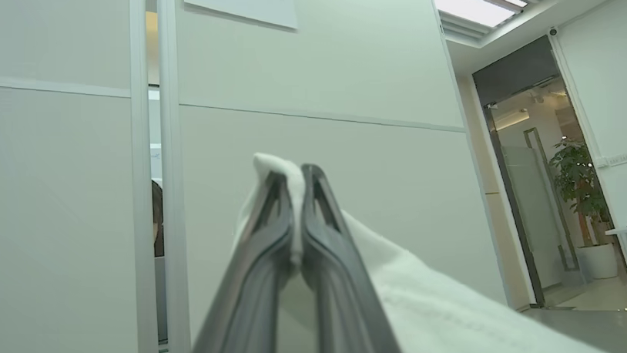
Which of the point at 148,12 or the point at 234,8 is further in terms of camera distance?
the point at 234,8

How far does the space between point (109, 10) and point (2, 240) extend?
1.421 ft

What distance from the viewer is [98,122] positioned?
60.1 cm

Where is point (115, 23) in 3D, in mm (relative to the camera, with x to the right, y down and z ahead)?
(-365, -283, 645)

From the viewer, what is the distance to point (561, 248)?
3824 mm

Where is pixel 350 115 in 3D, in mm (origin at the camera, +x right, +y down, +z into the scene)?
(91, -151, 922)

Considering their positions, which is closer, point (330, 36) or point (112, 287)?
point (112, 287)

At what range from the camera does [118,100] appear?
627 mm

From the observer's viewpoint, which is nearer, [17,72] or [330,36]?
[17,72]

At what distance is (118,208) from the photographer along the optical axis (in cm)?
59.5

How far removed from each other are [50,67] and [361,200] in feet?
2.18

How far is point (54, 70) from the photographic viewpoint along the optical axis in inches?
22.57

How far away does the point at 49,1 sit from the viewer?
1.932 feet

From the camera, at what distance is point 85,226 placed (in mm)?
562

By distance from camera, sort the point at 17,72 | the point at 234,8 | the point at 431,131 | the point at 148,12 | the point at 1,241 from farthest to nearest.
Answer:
the point at 431,131
the point at 234,8
the point at 148,12
the point at 17,72
the point at 1,241

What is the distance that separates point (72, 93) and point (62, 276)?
295 mm

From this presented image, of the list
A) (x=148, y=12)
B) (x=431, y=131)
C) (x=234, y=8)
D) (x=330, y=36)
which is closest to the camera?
(x=148, y=12)

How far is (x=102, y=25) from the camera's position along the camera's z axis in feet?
2.07

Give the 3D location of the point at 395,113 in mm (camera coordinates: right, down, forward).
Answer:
(218, -169, 1013)

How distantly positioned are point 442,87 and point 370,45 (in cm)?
28.4

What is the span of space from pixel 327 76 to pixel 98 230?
1.981ft

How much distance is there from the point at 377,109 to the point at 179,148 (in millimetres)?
527

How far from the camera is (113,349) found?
0.56m
